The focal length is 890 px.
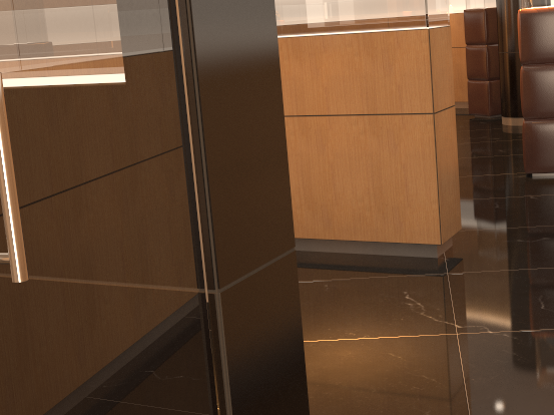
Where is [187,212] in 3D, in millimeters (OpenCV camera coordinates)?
(-207, 9, 2119)

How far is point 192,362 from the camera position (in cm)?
214

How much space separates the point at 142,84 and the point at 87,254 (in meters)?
0.41

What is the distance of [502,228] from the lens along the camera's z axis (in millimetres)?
6188

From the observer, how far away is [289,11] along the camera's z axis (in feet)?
18.7

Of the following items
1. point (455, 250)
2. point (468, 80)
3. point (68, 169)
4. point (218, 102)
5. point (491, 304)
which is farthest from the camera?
point (468, 80)

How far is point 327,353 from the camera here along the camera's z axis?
13.9 ft

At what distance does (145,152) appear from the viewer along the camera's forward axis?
192 cm

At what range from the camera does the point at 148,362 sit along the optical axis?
1935 millimetres

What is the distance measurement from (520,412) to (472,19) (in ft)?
30.2

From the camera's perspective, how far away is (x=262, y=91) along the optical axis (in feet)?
7.76

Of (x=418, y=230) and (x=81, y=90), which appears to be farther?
(x=418, y=230)

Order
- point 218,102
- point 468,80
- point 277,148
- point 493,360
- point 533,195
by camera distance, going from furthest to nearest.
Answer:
point 468,80 > point 533,195 > point 493,360 > point 277,148 > point 218,102

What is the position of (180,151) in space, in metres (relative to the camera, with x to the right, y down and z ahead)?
(-0.22, -0.13, 2.08)

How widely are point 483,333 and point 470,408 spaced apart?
0.82 metres

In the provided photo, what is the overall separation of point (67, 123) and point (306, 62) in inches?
164

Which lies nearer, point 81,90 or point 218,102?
point 81,90

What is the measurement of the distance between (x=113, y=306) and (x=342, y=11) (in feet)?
13.2

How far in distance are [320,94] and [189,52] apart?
3.66 meters

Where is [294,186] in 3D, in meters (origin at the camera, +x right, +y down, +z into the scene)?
(0.12, -0.14, 5.96)

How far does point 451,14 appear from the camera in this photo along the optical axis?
13.1 meters

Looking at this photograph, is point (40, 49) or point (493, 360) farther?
point (493, 360)

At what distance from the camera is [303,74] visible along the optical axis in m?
5.73
